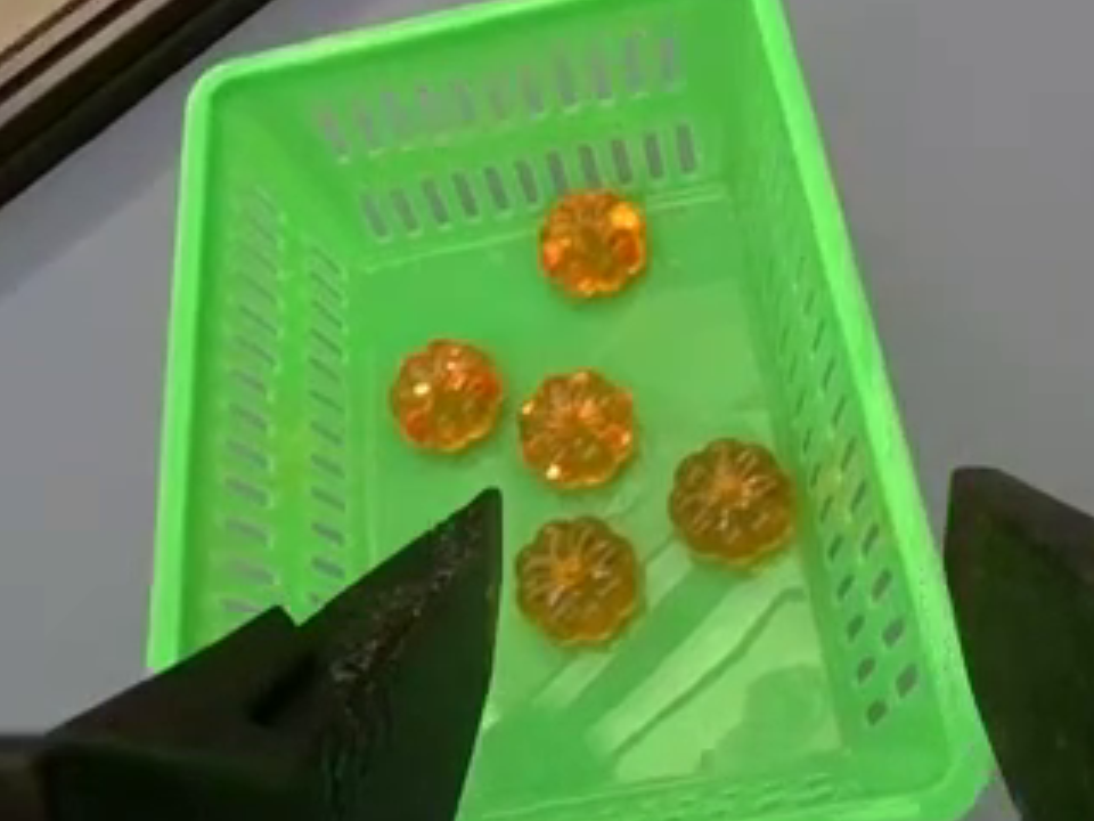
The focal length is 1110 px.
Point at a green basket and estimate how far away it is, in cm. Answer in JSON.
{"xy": [746, 737], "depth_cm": 19.7}
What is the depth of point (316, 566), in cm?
20.7
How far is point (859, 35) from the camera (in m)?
0.270
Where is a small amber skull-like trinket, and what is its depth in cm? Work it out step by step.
Pixel: (579, 593)
Opposite edges: (579, 518), (579, 644)
Apparent span = 644 − 518 = 126 px
Physical span ≈ 2.3 cm
Depth = focal length × physical span / apparent span = 1110 × 2.3 / 126 = 20.3 cm
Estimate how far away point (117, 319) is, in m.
0.269
